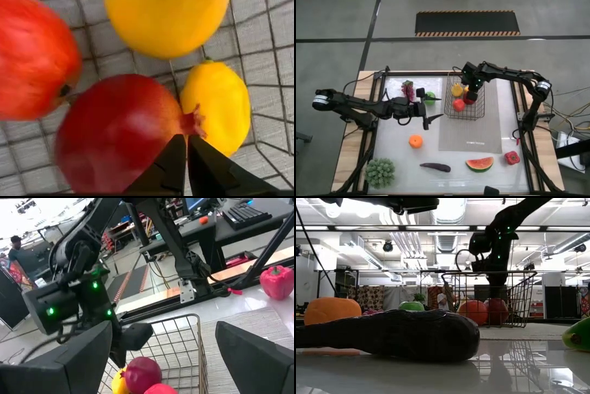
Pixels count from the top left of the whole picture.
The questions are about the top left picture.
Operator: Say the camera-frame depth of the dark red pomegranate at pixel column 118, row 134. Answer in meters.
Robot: 0.126 meters
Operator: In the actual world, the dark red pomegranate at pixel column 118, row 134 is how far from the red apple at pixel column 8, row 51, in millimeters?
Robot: 71 millimeters
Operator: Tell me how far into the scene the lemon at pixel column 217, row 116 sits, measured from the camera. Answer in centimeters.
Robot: 15.8 centimeters
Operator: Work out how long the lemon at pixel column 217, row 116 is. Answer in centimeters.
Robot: 6.5 centimeters
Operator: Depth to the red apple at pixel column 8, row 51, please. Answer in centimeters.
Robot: 11.5 centimeters
